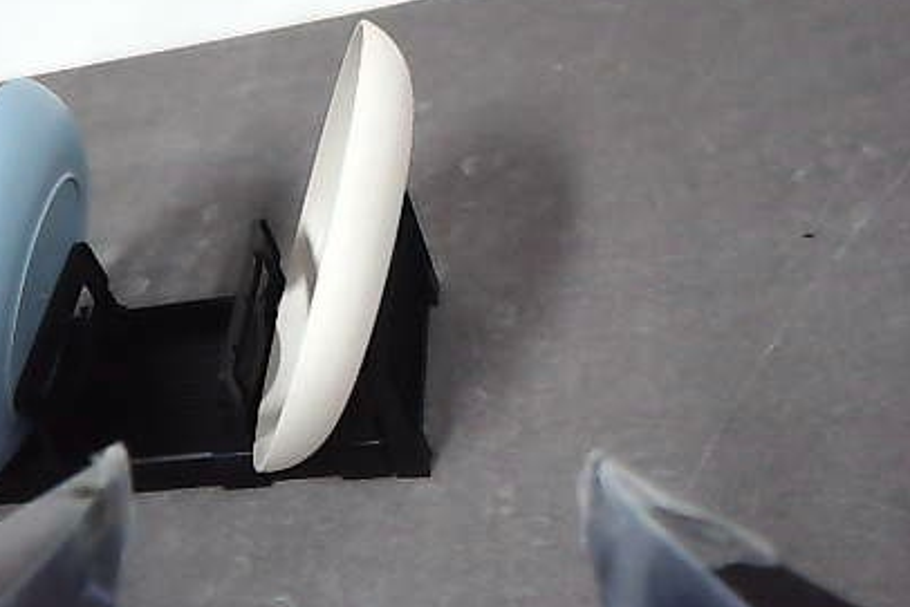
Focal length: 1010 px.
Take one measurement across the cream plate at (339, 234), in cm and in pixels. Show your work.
Actual span ≈ 17.4 cm
Edge pixels: (282, 471), (397, 47)
Apparent span = √((397 − 282)² + (471 − 47)²) = 439 px
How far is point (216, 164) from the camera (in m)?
0.675
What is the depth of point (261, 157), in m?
0.667
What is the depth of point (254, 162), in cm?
66.5
